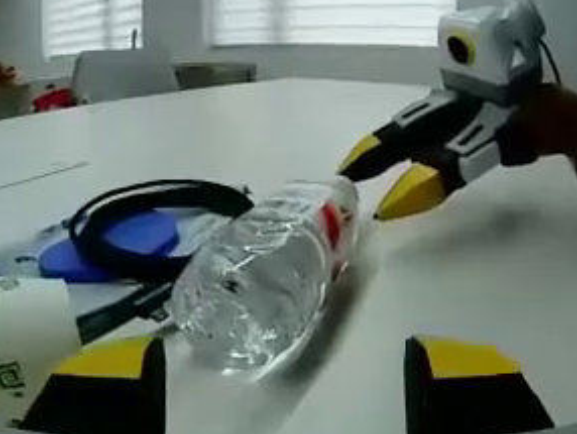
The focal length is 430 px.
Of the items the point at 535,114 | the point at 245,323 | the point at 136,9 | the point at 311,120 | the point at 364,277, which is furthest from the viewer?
the point at 136,9

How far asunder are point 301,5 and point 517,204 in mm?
2333

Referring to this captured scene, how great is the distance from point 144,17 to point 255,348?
3302mm

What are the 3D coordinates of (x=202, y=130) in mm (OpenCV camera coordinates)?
(-145, -143, 701)

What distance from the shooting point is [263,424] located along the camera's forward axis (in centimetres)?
15.4

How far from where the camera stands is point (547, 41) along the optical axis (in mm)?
1709

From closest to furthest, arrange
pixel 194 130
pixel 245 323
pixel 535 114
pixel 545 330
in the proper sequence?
pixel 245 323 < pixel 545 330 < pixel 535 114 < pixel 194 130

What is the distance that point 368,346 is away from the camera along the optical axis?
199 millimetres

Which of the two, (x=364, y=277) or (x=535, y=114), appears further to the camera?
(x=535, y=114)

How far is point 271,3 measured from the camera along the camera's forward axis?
241.4 centimetres

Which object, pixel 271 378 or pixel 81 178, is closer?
pixel 271 378

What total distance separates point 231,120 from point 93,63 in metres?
1.321

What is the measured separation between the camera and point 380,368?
183mm

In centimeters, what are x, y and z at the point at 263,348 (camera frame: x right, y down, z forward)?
(-1.1, 5.8, 18.2)

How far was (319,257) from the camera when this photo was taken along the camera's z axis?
20.0 centimetres

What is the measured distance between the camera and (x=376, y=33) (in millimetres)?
2184

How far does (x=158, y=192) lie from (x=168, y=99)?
0.913 m

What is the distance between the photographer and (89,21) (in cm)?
322.0

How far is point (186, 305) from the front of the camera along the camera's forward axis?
7.05 inches

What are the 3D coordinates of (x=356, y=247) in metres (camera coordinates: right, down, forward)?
(0.047, 0.022, 0.300)

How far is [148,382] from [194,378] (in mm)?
93

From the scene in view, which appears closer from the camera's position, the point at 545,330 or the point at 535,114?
the point at 545,330

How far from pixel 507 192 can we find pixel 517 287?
194mm
